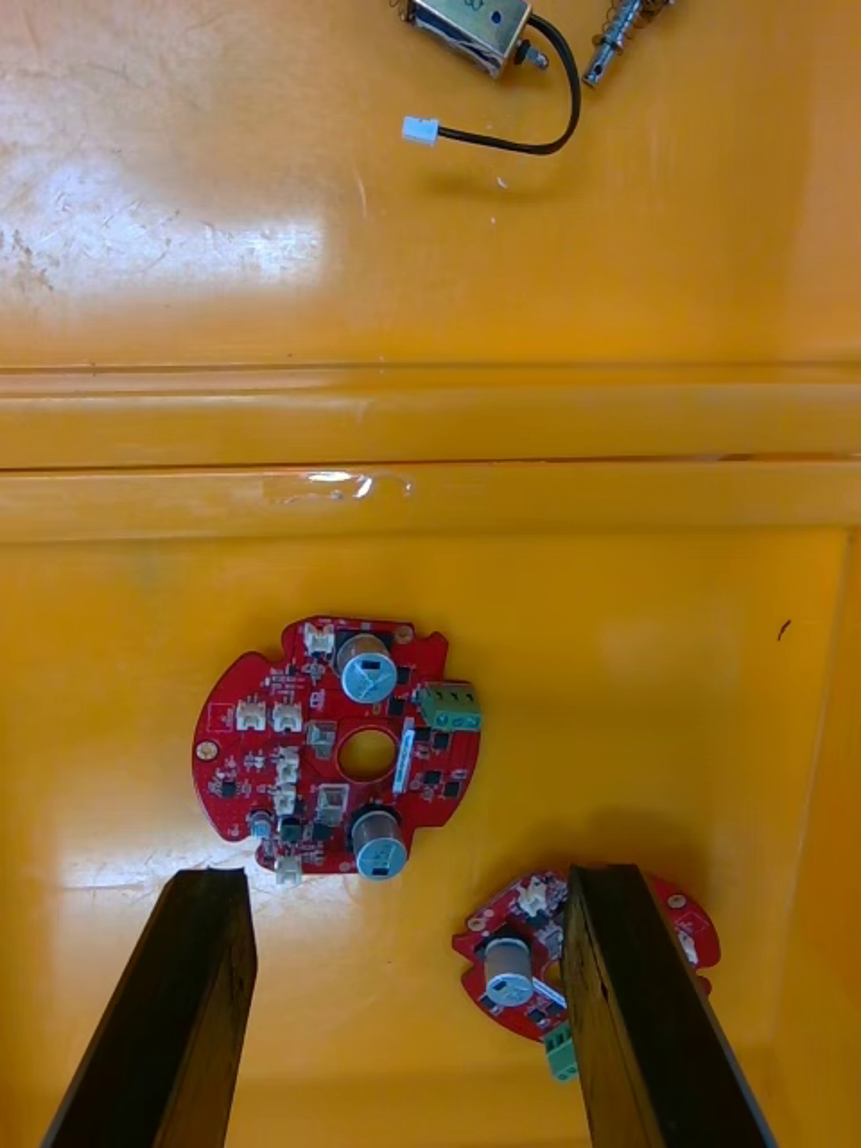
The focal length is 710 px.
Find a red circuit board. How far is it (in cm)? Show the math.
Location: (232, 775)
Endpoints: (198, 790), (420, 713)
Span in the image = √((420 - 198)² + (790 - 713)²) = 235 px
True span ≈ 7.4 cm
Distance from the camera = focal length × true span / span in the image = 710 × 7.4 / 235 = 22.4 cm
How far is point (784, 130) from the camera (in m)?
0.19
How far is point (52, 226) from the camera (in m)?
0.19
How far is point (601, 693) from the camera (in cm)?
23.5
